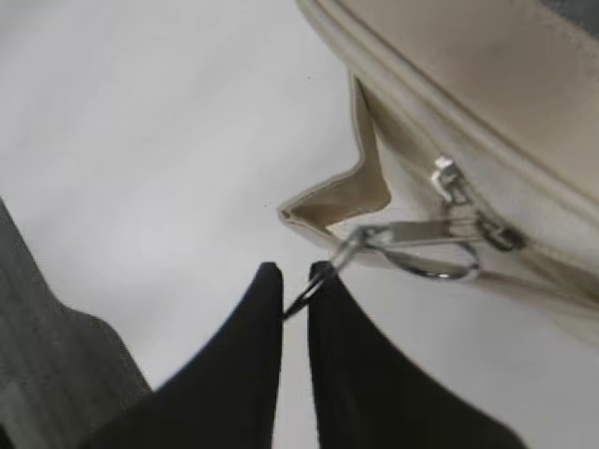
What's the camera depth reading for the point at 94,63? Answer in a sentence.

The point at 94,63 sits about 30.5 centimeters away.

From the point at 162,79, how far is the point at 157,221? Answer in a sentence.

My estimate is 8.9 centimeters.

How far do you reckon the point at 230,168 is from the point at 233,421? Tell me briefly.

roughly 19.7 centimeters

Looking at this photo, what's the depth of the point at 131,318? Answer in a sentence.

It's roughly 24.7 centimeters from the lens.

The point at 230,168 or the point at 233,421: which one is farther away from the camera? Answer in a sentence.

The point at 230,168 is deeper.

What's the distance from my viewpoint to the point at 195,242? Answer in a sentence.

That's 24.5 centimeters.

